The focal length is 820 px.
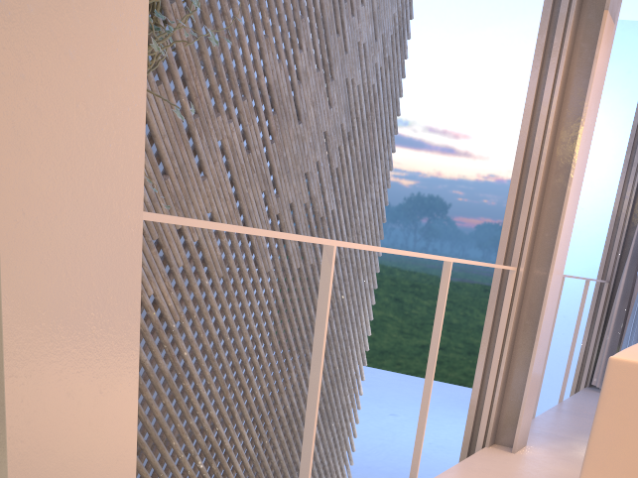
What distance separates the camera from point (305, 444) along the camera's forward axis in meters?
1.29

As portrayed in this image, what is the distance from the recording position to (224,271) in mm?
4033

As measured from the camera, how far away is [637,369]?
167cm

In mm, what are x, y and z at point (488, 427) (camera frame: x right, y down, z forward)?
(478, 495, 2310)

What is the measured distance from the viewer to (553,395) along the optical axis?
10087 mm

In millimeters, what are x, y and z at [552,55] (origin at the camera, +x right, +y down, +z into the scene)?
(572, -415, 2306)

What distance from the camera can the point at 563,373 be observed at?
10.1 metres

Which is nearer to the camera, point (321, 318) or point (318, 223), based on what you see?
point (321, 318)

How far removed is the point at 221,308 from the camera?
13.8 ft

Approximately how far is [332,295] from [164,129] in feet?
7.31

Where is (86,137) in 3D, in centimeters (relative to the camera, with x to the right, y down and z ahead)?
(-16, -6, 67)

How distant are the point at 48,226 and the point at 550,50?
1905 mm

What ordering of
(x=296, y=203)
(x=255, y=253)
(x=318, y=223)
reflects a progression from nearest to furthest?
(x=255, y=253), (x=296, y=203), (x=318, y=223)

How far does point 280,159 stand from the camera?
4.53 m

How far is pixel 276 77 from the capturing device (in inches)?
173

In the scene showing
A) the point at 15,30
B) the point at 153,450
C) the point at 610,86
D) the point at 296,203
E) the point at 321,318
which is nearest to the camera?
the point at 15,30

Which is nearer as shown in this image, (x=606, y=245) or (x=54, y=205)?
(x=54, y=205)

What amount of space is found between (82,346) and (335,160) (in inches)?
183

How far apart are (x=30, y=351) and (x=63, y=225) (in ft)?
0.30

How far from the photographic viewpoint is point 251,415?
4601mm

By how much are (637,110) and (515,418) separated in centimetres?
210

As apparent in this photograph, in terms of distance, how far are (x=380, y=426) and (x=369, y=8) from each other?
4.85 metres
